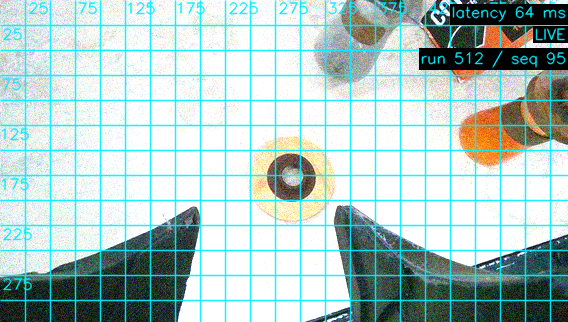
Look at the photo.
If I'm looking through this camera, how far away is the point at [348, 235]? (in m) 0.133 m
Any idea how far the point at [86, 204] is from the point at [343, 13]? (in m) 0.407 m
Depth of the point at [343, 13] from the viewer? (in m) 0.340 m
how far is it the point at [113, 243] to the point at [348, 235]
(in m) 0.352 m
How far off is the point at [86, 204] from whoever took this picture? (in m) 0.376 m
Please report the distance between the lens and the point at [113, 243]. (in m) 0.368 m
